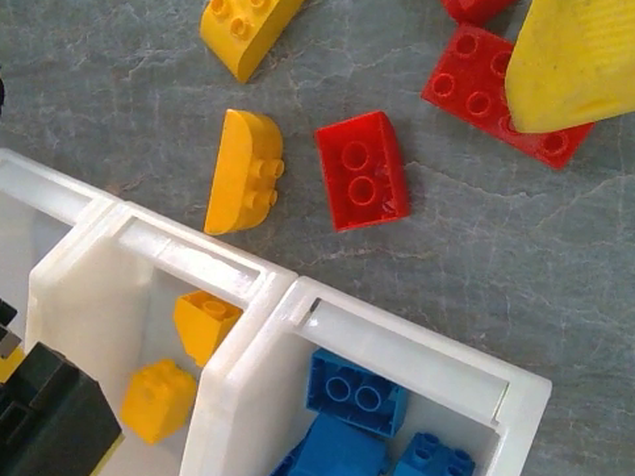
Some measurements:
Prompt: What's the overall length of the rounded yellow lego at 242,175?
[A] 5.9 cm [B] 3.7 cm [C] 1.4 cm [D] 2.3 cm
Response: [A]

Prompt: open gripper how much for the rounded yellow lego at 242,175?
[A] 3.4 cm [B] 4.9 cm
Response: [A]

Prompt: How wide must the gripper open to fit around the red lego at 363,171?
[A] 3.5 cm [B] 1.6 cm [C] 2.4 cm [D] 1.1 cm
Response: [A]

